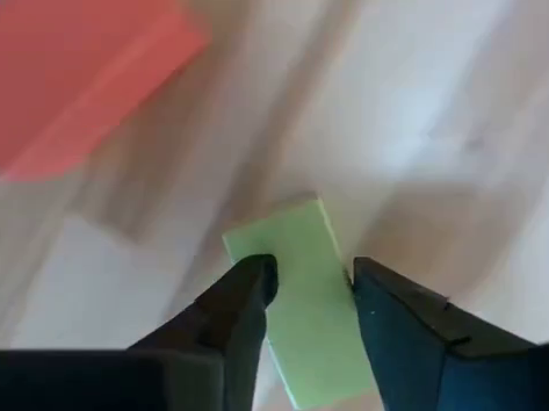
Q: with the green block at pixel 318,351 as reference, is the orange block at pixel 60,59 up or down in the image
A: Up
Q: Tell me: left or right, which way does the orange block at pixel 60,59 have to move in this photo to be in line with the gripper?
A: Right
Q: If the green block at pixel 318,351 stays put, which way does the orange block at pixel 60,59 go to reach it, right or left?
A: Right
